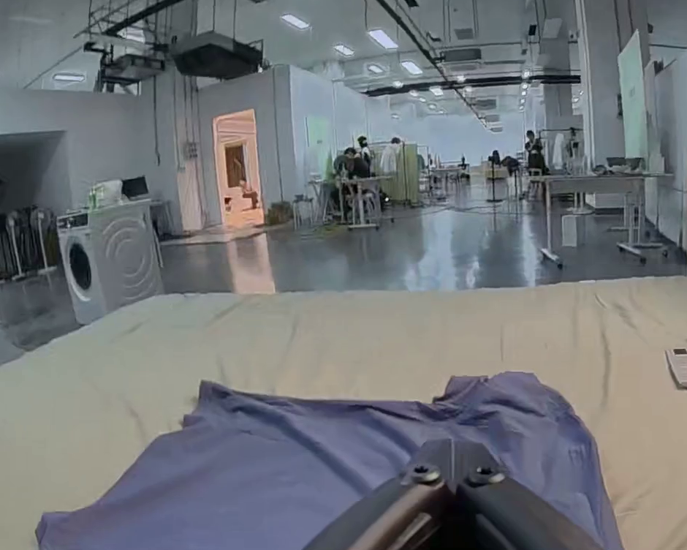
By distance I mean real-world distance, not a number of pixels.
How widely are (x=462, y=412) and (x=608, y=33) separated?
632.2cm

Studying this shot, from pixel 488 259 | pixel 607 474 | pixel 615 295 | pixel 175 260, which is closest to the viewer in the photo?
pixel 607 474

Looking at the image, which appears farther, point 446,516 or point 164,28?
point 164,28

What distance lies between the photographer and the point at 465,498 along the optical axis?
8.0cm

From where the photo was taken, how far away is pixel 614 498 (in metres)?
0.346

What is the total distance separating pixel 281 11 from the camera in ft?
22.952

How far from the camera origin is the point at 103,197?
2.785 metres

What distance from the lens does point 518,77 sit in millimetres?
6399

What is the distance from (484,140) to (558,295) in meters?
6.612

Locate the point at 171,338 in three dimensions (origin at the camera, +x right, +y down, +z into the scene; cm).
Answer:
(-47.3, 16.9, 107.9)

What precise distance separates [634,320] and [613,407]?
1.188 ft

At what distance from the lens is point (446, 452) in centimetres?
9.9

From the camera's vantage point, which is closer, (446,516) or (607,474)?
(446,516)

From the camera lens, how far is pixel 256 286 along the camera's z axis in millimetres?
3728

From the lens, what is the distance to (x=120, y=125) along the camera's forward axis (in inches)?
271.81

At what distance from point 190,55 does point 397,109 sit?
12.804 feet

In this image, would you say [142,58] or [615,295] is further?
[142,58]

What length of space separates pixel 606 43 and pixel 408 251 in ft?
13.972

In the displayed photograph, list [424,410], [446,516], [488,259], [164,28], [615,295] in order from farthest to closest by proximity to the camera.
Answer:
1. [164,28]
2. [488,259]
3. [615,295]
4. [424,410]
5. [446,516]

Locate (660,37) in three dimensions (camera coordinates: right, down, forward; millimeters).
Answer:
(4917, -4013, 4622)

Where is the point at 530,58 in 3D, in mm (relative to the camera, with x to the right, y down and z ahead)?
(3241, -4047, 6410)

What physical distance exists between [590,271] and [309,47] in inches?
270.51

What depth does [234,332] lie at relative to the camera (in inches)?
42.47
